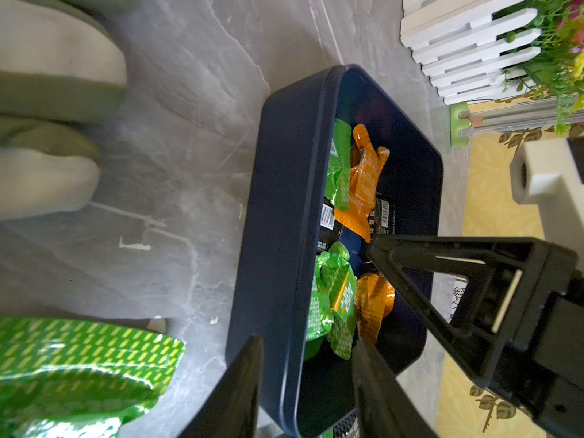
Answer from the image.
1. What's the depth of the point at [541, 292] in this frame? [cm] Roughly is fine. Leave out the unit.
10
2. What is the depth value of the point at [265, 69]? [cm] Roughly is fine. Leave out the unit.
16
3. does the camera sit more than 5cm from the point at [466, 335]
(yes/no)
yes
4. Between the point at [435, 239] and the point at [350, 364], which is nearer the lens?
point at [435, 239]
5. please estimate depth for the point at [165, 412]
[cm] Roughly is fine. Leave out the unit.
13
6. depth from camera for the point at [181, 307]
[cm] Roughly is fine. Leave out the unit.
13
